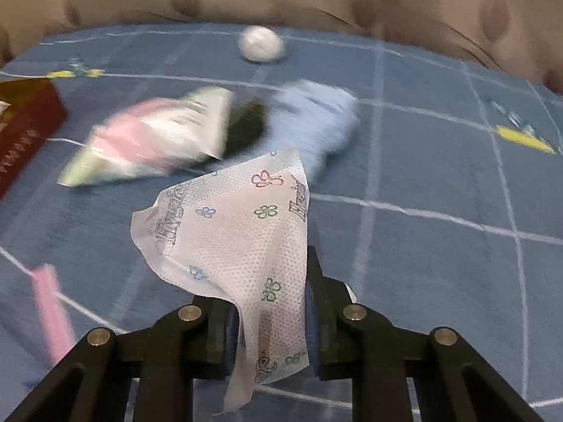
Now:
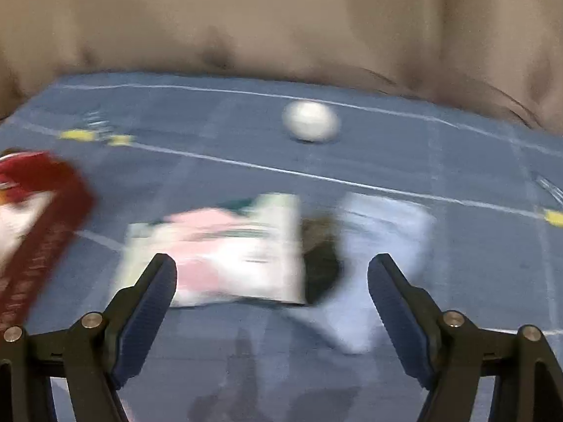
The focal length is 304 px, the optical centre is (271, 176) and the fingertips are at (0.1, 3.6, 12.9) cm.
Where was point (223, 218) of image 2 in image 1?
[163, 101]
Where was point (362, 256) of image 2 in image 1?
[283, 123]
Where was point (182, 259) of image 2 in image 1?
[122, 127]
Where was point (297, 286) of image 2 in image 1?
[217, 146]
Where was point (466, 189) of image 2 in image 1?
[409, 100]
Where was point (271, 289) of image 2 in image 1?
[194, 145]
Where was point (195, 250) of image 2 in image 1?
[134, 120]
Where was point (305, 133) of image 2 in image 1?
[255, 55]
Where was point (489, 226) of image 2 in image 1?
[431, 128]
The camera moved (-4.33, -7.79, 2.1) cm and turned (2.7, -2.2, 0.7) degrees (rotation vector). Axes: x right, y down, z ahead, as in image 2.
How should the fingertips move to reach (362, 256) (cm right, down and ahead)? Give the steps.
In image 1: (283, 123)
Lens distortion: small
Without the rotation = (283, 123) rotated by (-2.7, 2.2, -0.7) degrees = (294, 137)
Disparity in y = 137 - 256 = -119 px
Pixels from centre = 137 - 176 = -39 px
Depth = (focal length · move down - pixels from centre · move ahead) / disparity = (304 · (-7.79) - (-39) · 2.1) / (-119) = (-2368.16 - (-81.9)) / (-119) = -2286.26 / (-119) = 19.2 cm
Right of the camera ≈ 6.1 cm
Down from the camera ≈ 5.4 cm
Offset = (right, down, depth) - fingertips = (6.1, 5.4, 19.2) - (0.1, 3.6, 12.9) = (6.0, 1.8, 6.3) cm
Would closing now pinch that exact spot? no
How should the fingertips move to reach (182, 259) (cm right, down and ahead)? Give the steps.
In image 1: (122, 127)
Lens distortion: too large to triangulate
Depth by eye ≈ 18.3 cm
Right of the camera ≈ -5.7 cm
Down from the camera ≈ 5.3 cm
Offset = (right, down, depth) - fingertips = (-5.7, 5.3, 18.3) - (0.1, 3.6, 12.9) = (-5.8, 1.7, 5.4) cm
Would closing now pinch that exact spot? no
